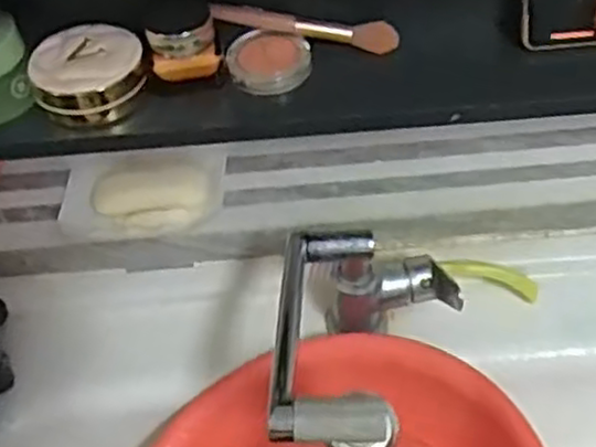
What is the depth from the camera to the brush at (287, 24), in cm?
55.0
